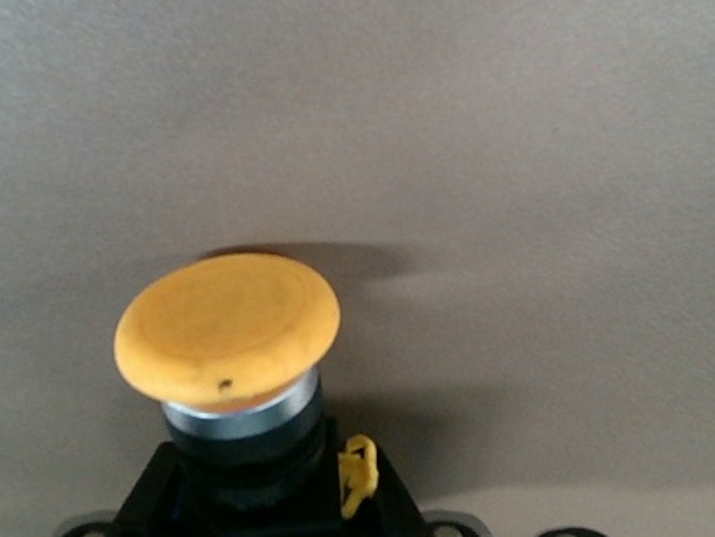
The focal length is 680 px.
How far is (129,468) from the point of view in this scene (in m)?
0.163

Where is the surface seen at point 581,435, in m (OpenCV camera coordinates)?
(0.048, 0.036, 0.151)

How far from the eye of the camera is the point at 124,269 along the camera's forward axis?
5.30 inches

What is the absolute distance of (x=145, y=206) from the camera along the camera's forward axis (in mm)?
127

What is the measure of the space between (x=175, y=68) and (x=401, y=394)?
0.266 ft

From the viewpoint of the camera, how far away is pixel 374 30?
11.0cm

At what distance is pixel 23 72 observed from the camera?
0.377 ft

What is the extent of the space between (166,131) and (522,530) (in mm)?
123

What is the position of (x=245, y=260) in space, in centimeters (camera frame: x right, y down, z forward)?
(-2.2, -0.2, 12.8)

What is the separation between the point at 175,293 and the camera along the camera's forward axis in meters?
0.126

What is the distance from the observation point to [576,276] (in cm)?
13.1

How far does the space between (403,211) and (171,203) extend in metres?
0.044

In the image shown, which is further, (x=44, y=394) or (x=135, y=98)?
(x=44, y=394)

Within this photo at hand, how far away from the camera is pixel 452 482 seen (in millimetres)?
160

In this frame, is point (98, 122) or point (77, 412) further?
point (77, 412)

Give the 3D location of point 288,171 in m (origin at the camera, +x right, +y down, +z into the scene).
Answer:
(-0.013, -0.018, 0.123)

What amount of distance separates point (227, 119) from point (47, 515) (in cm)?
12.0

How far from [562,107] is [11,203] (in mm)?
105

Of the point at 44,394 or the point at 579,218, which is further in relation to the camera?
the point at 44,394

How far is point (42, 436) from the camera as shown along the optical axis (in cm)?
15.9

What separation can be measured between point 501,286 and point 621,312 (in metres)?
0.024
